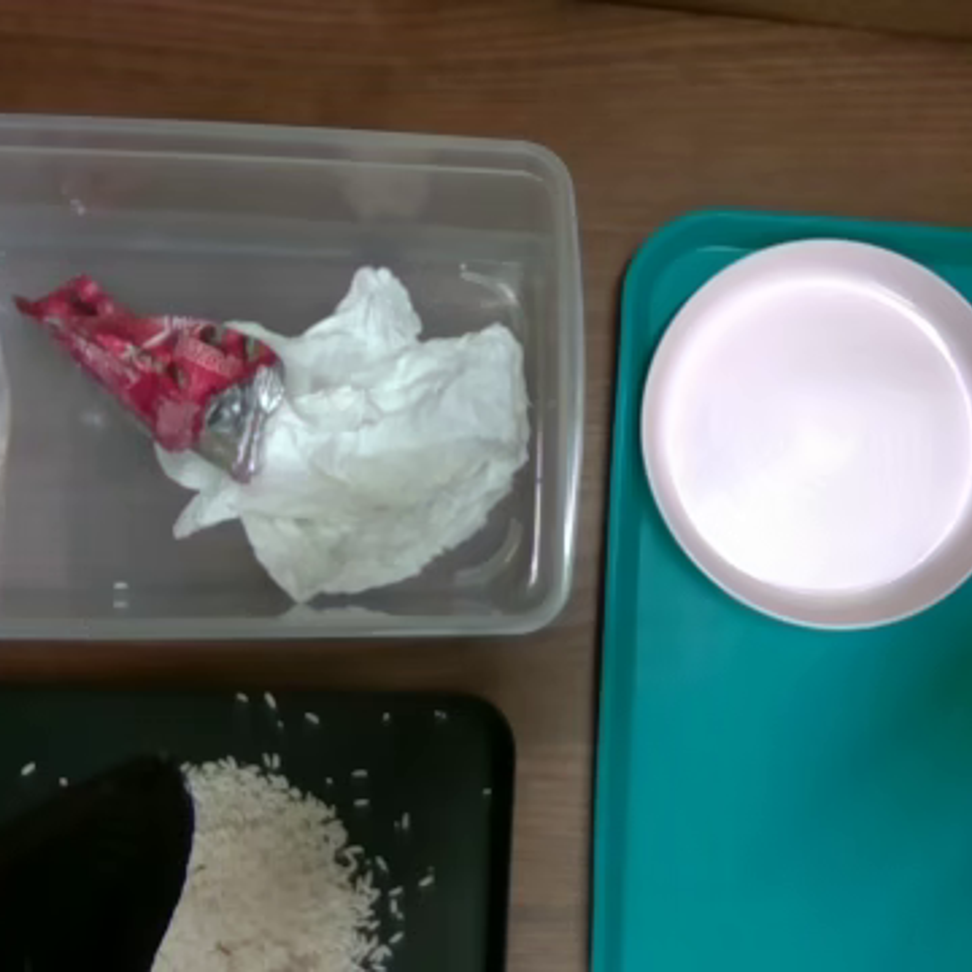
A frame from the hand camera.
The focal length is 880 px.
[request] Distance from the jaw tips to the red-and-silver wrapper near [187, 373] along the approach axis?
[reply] 27.1 cm more.
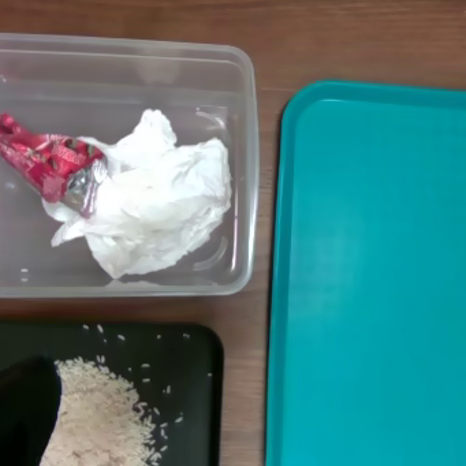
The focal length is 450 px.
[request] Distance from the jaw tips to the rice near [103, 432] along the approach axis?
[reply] 19.5 cm more.
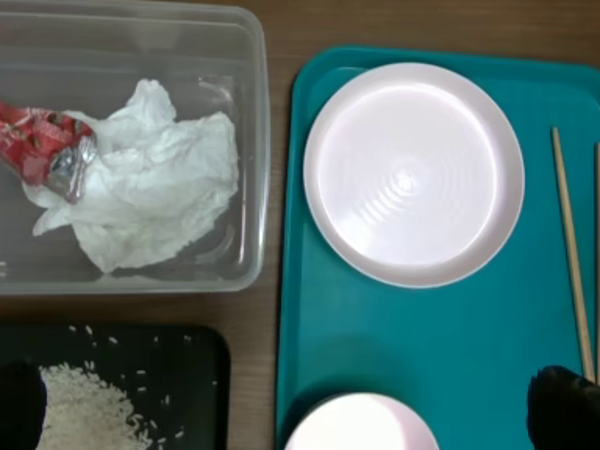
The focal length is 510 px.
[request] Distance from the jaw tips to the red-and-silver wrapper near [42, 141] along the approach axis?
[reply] 26.9 cm more.
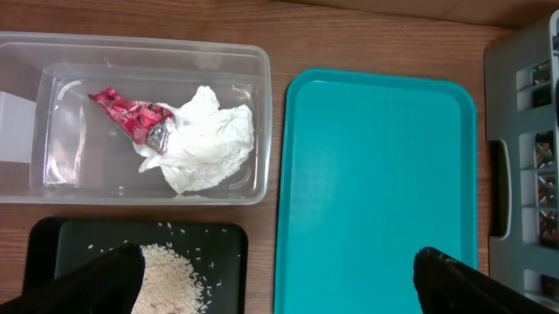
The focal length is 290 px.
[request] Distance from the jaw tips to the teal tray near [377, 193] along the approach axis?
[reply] 29.5 cm more.
